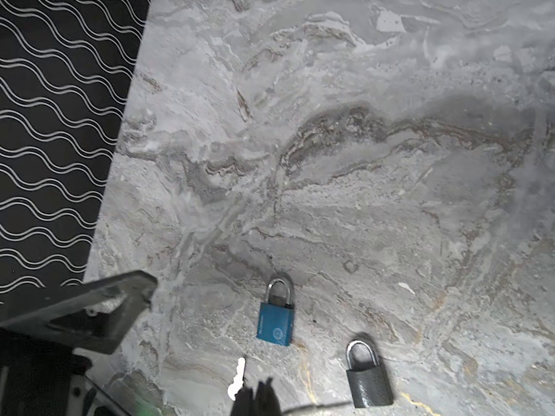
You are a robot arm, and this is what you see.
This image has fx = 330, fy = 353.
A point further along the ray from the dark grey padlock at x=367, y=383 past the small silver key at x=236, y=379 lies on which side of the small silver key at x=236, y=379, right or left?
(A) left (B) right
A
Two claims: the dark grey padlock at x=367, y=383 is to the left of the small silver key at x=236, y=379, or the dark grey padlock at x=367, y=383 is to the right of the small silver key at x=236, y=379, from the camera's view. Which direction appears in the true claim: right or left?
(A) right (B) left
A
